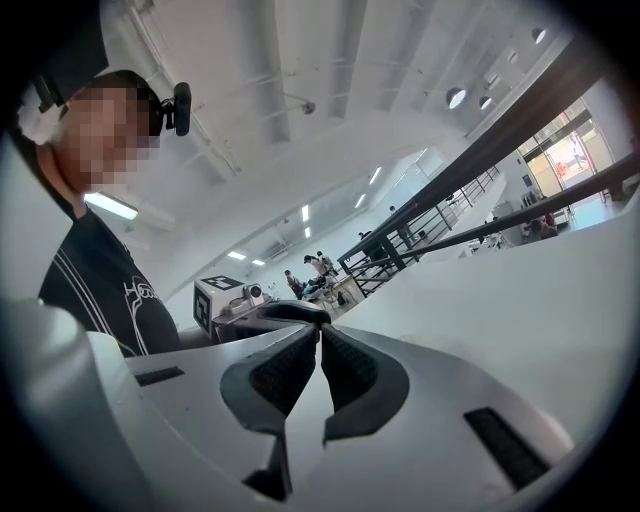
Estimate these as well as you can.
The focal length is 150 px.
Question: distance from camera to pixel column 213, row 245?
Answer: 2.51 m

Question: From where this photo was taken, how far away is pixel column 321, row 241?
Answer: 5.54 m

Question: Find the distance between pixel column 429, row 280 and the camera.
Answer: 0.44 m

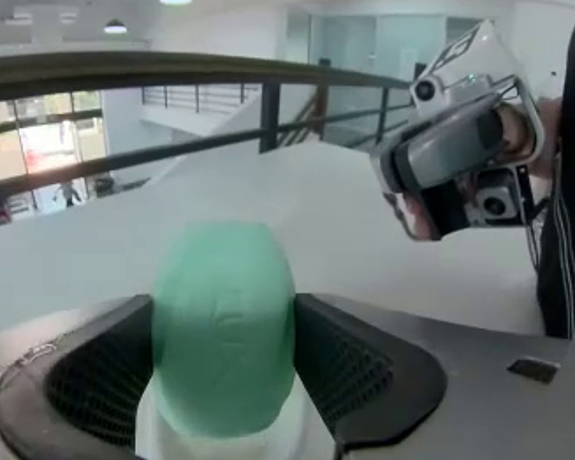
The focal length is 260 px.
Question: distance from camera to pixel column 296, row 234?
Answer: 0.41 m

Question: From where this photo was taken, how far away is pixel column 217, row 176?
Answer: 0.58 m

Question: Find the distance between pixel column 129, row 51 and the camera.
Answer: 0.40 m

